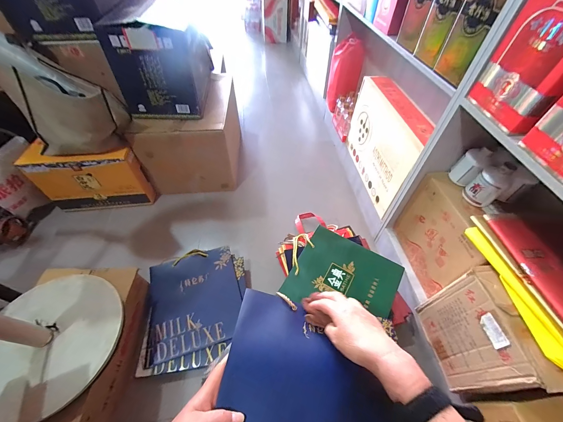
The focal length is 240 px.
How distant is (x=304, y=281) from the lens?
79.6 cm

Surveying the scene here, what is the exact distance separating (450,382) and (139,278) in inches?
35.53

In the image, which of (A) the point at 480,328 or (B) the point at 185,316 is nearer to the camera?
(A) the point at 480,328

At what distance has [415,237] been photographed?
801 mm

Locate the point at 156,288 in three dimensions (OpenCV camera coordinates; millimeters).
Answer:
(-419, 261, 816)

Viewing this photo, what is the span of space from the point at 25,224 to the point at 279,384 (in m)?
1.248

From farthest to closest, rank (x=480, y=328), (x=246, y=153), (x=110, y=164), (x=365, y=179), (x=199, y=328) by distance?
(x=246, y=153), (x=365, y=179), (x=110, y=164), (x=199, y=328), (x=480, y=328)

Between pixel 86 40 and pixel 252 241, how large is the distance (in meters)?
0.888

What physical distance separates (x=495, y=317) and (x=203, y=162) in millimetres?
1027

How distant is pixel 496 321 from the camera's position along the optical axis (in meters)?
0.480

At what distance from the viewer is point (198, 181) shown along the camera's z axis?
111.4cm

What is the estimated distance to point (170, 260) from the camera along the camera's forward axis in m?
0.888

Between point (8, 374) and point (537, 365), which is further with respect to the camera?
point (8, 374)

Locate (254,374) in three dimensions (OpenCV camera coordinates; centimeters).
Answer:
(-3.8, 23.3, 34.5)

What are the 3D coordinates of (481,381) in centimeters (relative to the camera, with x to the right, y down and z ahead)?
(43.0, 36.7, 52.4)

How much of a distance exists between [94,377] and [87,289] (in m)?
0.235

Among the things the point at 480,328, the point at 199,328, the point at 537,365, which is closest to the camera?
the point at 537,365

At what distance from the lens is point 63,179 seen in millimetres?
923

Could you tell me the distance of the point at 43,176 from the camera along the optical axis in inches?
34.36

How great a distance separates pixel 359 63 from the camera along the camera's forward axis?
1.234m

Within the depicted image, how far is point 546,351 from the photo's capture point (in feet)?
1.379

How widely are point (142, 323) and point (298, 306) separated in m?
0.598
